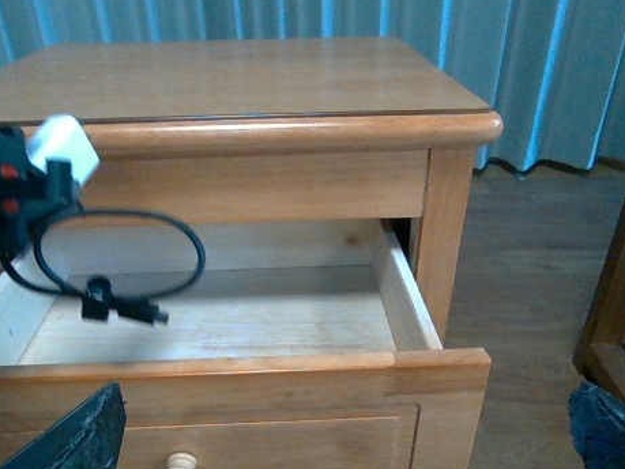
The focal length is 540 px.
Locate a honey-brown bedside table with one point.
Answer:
(226, 78)

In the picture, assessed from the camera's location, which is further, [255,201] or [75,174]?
[255,201]

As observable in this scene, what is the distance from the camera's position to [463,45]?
1.58 metres

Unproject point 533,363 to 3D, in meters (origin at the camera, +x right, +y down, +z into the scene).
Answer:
(0.371, 0.218, 0.908)

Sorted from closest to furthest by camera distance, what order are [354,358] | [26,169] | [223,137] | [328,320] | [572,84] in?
[26,169] → [354,358] → [223,137] → [328,320] → [572,84]

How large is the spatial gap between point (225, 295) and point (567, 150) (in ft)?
4.84

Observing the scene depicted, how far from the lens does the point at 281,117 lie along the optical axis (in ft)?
1.36

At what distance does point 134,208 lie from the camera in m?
0.44

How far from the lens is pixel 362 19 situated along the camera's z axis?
5.024 feet

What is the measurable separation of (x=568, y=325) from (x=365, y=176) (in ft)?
2.45

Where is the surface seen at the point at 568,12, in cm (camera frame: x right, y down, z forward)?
(69.1, -59.8, 152.5)

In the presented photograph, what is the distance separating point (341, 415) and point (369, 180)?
0.20 meters

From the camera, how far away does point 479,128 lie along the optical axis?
423mm

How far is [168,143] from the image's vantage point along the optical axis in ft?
1.34

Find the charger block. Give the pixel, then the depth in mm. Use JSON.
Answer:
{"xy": [66, 146], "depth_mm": 288}

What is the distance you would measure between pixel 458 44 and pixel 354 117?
129.4 centimetres

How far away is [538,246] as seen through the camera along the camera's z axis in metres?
1.28

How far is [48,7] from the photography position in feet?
4.89

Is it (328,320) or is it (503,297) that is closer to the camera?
(328,320)
